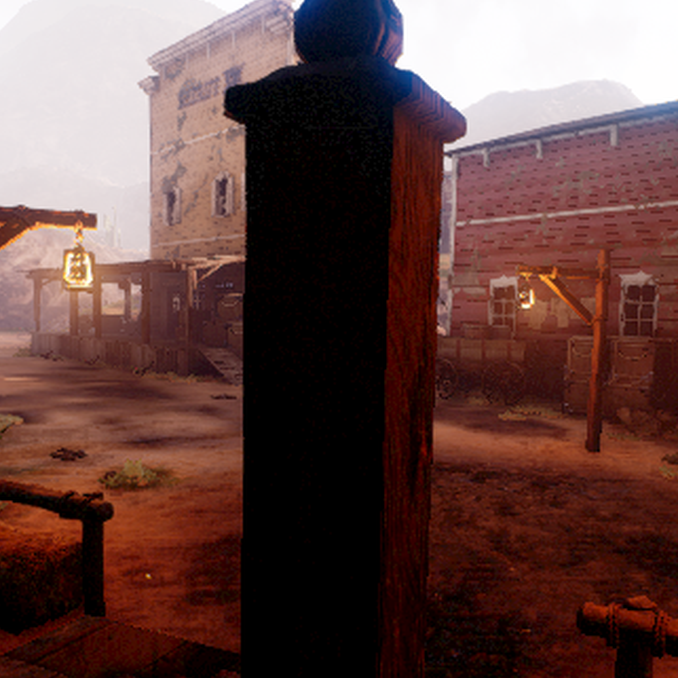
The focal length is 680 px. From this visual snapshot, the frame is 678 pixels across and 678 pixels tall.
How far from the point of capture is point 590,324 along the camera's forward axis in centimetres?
1124

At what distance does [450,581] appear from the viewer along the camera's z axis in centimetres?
556

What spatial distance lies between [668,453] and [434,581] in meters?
7.53

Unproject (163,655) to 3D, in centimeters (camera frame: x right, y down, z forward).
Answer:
(-83, 151, 316)

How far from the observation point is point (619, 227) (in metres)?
16.9

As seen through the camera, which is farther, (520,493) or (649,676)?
(520,493)

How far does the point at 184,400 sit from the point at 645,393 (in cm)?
1068

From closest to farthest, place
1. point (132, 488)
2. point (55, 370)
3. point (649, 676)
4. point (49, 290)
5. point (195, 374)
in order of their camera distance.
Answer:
point (649, 676) → point (132, 488) → point (195, 374) → point (55, 370) → point (49, 290)

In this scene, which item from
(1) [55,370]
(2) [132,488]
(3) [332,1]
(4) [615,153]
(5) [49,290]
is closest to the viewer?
(3) [332,1]

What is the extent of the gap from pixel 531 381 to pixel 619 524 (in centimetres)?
1193

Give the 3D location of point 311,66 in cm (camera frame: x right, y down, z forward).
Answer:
(-5, -48, 124)

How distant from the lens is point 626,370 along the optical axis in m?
14.6

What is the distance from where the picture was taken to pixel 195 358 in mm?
21582

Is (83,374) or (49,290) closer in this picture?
(83,374)

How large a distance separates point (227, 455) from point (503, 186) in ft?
41.6

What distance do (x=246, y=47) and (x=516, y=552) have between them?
23486mm

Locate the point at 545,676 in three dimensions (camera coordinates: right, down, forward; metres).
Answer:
(1.30, 2.12, 4.05)

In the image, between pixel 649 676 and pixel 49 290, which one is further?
pixel 49 290

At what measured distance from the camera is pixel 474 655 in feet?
14.1

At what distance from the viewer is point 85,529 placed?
15.8ft

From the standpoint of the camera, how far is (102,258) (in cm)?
6902

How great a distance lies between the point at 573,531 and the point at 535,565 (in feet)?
4.03

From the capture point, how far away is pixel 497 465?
1003cm
